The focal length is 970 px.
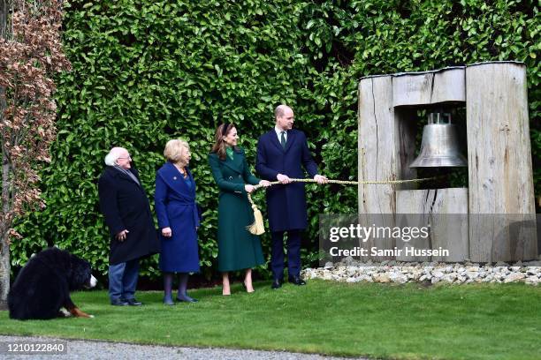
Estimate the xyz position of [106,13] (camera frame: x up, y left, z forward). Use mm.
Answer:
(1925, 1895, 11203)

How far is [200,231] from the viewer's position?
11180 mm

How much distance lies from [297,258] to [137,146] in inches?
89.5

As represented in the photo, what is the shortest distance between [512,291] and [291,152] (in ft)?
9.32

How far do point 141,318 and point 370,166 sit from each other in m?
3.39

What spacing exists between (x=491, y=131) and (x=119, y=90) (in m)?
4.16

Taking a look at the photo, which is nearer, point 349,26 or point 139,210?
point 139,210

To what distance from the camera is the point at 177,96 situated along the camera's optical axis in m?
11.1

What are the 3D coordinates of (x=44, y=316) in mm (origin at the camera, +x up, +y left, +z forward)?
(-1203, 1989, 8539)

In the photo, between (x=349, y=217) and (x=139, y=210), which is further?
(x=349, y=217)

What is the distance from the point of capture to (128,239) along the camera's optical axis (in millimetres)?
9633

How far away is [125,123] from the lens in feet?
35.8

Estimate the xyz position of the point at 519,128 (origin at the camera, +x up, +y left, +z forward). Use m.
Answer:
(0.52, -2.50, 9.76)

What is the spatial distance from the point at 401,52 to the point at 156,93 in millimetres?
2865

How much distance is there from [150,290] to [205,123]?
211 centimetres

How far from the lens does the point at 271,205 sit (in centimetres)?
1045

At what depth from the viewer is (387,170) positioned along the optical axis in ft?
34.7

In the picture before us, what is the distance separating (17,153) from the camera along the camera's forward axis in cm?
965

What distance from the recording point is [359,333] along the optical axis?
290 inches

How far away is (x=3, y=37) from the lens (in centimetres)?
984
